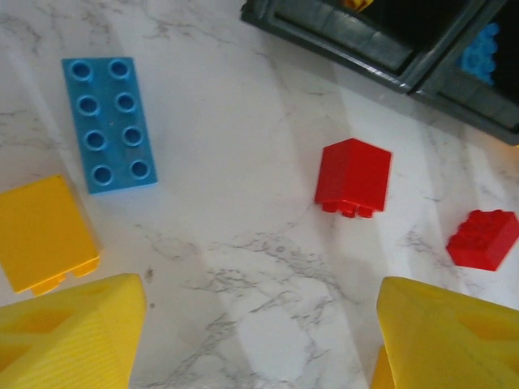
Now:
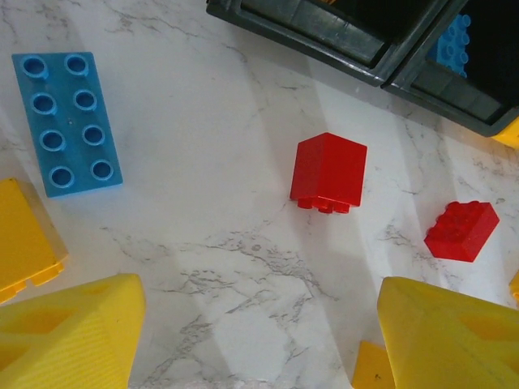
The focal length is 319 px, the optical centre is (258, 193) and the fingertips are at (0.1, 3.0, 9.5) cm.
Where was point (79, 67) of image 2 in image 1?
[122, 71]
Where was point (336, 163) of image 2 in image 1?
[361, 168]
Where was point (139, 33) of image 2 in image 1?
[175, 39]
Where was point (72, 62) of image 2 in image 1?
[115, 67]
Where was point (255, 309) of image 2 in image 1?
[277, 309]
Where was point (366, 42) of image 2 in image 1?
[394, 50]
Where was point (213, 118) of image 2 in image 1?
[242, 122]
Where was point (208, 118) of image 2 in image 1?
[237, 122]
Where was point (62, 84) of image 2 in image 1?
[105, 87]
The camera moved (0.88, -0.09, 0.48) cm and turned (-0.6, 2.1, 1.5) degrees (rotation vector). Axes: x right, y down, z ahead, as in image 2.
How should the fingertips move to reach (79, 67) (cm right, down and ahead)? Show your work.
In image 1: (122, 71)
Lens distortion: small
Without the rotation = (122, 71) rotated by (0.6, -2.1, -1.5) degrees = (104, 69)
Shift in x = 104 − 79 = 25 px
Pixels from centre = 104 − 258 = -154 px
Depth = (focal length × move right − pixels from centre × move ahead) ÷ shift = (319 × 0.88 − (-154) × 0.48) ÷ 25 = (280.72 − (-73.92)) ÷ 25 = 354.64 ÷ 25 = 14.2 cm
Right of the camera ≈ -8.1 cm
Down from the camera ≈ -5.7 cm
Offset = (right, down, depth) − fingertips = (-8.1, -5.7, 14.2) − (0.1, 3.0, 9.5) = (-8.2, -8.7, 4.7) cm
Between the fingers? no
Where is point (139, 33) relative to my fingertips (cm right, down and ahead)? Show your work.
In image 1: (175, 39)
Lens distortion: small
Without the rotation = (175, 39) rotated by (0.6, -2.1, -1.5) degrees = (158, 36)
Shift in x = 158 − 139 = 19 px
Pixels from centre = 158 − 258 = -100 px
Depth = (focal length × move right − pixels from centre × move ahead) ÷ shift = (319 × 0.88 − (-100) × 0.48) ÷ 19 = (280.72 − (-48)) ÷ 19 = 328.72 ÷ 19 = 17.3 cm
Right of the camera = (x − centre x) × depth ÷ focal length = (139 − 258) × 17.3 ÷ 319 = -6.5 cm
Down from the camera = (y − centre y) × depth ÷ focal length = (33 − 193) × 17.3 ÷ 319 = -8.7 cm
Offset = (right, down, depth) − fingertips = (-6.5, -8.7, 17.3) − (0.1, 3.0, 9.5) = (-6.6, -11.7, 7.8) cm
Between the fingers? no
